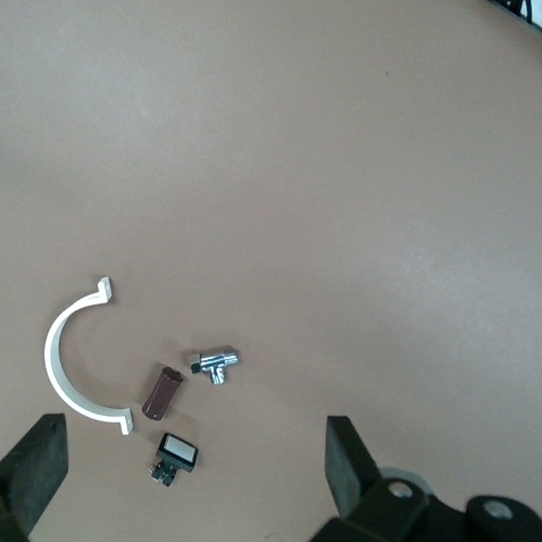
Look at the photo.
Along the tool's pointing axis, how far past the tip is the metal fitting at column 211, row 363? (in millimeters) 369 millimeters
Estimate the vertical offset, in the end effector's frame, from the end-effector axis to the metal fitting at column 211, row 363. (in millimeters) 79 millimeters down
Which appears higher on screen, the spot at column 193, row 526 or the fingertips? the fingertips
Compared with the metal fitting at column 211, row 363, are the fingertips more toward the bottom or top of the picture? bottom
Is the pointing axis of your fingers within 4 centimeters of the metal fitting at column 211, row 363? no
